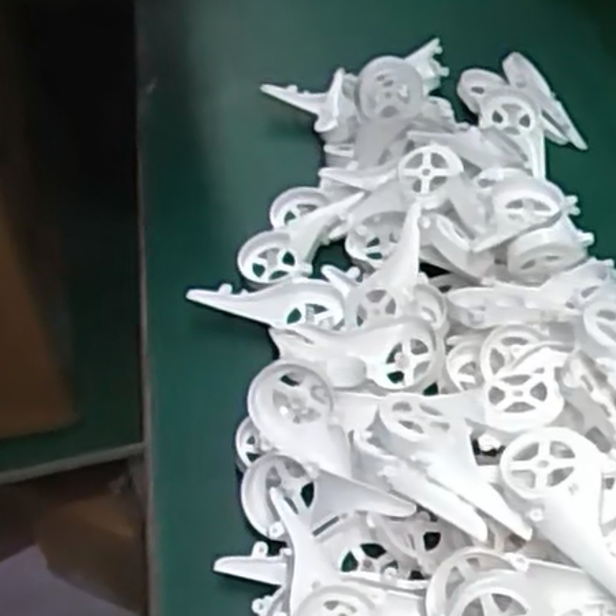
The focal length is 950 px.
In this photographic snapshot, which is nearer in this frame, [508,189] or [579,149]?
[508,189]

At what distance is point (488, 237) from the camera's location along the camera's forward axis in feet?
1.834

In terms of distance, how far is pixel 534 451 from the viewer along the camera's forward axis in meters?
0.427

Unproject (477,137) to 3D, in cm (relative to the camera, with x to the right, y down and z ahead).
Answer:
(11.5, -11.5, 65.0)

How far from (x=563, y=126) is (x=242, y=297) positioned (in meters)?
0.296

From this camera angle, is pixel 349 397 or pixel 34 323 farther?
pixel 34 323

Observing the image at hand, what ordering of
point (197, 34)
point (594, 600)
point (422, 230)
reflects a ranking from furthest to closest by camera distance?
point (197, 34)
point (422, 230)
point (594, 600)

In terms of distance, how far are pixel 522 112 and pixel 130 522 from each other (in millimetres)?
585

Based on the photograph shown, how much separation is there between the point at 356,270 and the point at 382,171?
7.9 centimetres

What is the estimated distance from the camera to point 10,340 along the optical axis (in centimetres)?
78.9

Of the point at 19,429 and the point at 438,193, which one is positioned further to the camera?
the point at 19,429

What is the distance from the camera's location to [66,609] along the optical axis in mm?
1169

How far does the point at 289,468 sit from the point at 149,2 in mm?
650

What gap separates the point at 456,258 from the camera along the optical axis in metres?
0.558

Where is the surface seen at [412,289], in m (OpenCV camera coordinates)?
(0.063, -0.011, 0.569)

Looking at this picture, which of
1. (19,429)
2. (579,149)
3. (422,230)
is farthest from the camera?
(19,429)

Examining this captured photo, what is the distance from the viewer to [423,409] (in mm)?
461

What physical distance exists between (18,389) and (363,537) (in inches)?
17.22

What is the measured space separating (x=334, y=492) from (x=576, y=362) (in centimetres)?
13.8

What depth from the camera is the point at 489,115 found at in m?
0.713

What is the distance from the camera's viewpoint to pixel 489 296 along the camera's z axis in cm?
56.4

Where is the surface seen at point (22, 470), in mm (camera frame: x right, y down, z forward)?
(-254, 145, 840)

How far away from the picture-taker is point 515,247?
55.8 centimetres
